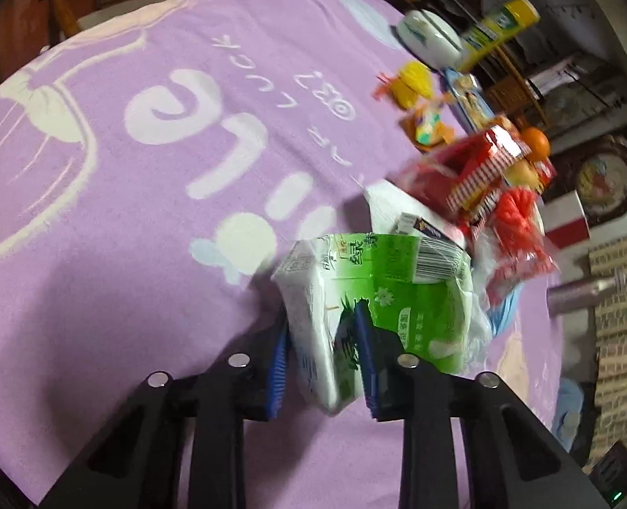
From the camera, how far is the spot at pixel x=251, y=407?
That's 6.7 centimetres.
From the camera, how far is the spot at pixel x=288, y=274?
That's 10.6 centimetres.
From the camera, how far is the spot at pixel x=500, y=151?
That's 13.3 centimetres.
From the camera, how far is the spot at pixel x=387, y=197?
That's 15.9 centimetres.
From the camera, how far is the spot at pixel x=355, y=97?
That's 21.8 centimetres.
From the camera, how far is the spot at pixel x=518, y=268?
That's 17.0 centimetres.
